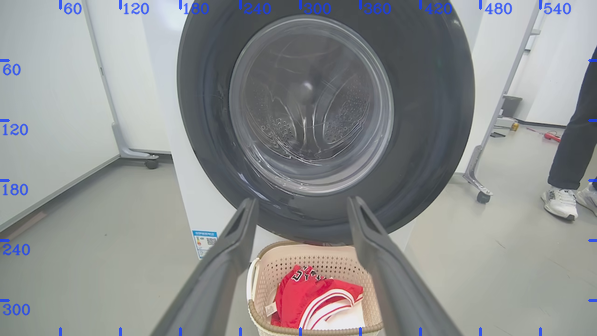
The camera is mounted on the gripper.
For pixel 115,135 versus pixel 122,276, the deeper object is pixel 115,135.
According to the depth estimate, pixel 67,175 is 78 cm from the camera.
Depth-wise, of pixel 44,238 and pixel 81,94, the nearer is pixel 44,238.
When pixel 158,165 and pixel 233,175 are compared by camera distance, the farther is pixel 158,165.
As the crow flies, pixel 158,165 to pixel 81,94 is 38 cm.
